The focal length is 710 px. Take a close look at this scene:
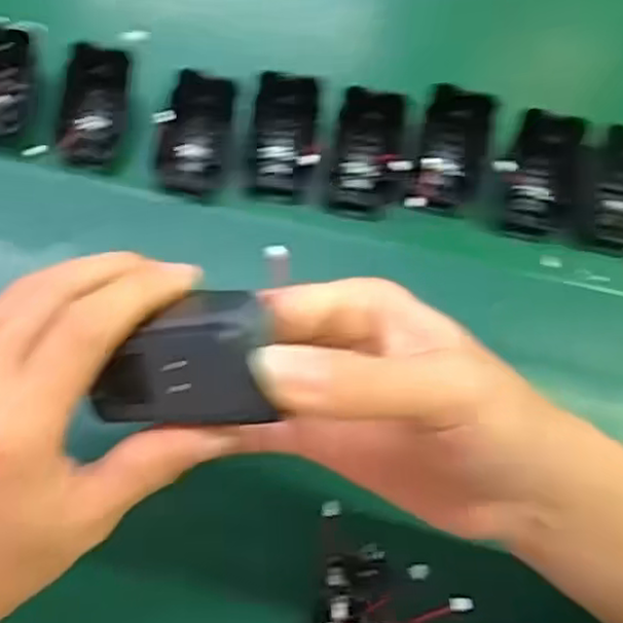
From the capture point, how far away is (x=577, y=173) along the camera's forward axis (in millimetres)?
430

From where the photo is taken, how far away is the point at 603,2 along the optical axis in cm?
110.1

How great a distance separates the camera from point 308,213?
17.74 inches

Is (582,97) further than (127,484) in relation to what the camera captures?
Yes

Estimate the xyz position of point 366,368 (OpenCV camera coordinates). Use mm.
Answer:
(16, 16, 219)

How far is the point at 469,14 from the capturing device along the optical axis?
127.9 centimetres

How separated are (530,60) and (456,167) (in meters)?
0.925

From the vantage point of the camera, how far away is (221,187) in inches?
17.07

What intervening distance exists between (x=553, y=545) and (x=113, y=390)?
0.165 m

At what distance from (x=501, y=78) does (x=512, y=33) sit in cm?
8.7

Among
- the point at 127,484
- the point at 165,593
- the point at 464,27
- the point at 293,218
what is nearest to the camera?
the point at 127,484

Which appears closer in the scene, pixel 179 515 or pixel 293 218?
pixel 179 515

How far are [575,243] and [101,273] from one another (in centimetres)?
30.5

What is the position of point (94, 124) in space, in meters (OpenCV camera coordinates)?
(-0.134, -0.115, 0.415)

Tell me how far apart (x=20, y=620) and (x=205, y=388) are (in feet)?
0.714

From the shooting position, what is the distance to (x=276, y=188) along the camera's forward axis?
1.424ft

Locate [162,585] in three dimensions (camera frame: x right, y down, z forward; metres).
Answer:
(-0.079, 0.142, 0.383)

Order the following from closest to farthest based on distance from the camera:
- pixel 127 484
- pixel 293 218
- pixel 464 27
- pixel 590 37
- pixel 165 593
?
pixel 127 484, pixel 165 593, pixel 293 218, pixel 590 37, pixel 464 27

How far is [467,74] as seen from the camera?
1338mm

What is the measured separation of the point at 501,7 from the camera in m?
1.233

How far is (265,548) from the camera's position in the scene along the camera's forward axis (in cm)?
39.0

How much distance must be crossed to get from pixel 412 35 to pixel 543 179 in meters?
1.053

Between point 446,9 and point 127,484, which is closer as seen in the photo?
point 127,484
